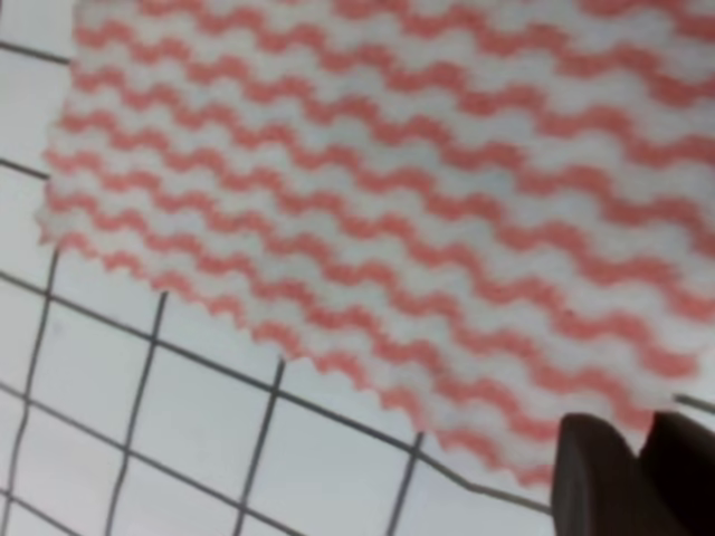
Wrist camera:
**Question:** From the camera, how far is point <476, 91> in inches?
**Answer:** approximately 6.9 inches

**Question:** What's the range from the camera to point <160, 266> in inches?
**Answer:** approximately 8.5 inches

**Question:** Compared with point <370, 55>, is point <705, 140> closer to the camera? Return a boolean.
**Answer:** true

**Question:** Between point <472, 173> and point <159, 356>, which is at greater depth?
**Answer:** point <159, 356>

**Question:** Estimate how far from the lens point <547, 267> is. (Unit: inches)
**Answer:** approximately 6.7 inches

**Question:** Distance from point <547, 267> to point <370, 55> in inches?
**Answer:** approximately 2.9 inches

